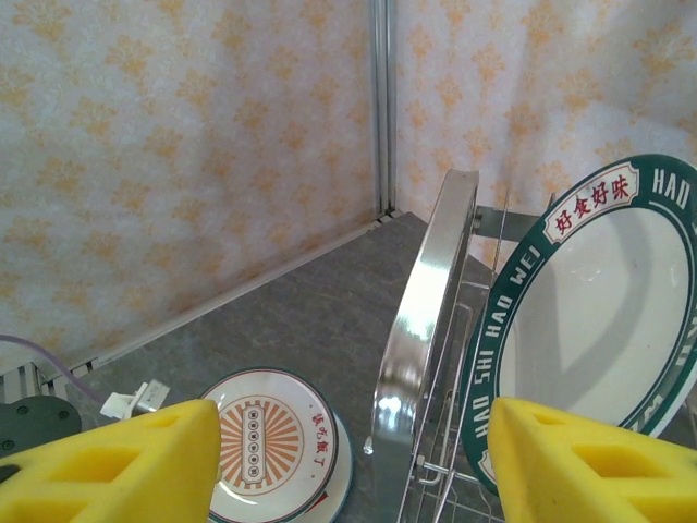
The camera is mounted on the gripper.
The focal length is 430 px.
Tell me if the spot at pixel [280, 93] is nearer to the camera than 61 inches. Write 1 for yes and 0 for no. 1
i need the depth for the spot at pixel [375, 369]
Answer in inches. 25.1
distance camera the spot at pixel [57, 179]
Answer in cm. 57.1
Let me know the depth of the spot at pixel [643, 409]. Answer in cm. 14.8
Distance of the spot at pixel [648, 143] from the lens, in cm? 46.6
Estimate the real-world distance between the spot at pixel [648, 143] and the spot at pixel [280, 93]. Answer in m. 0.518
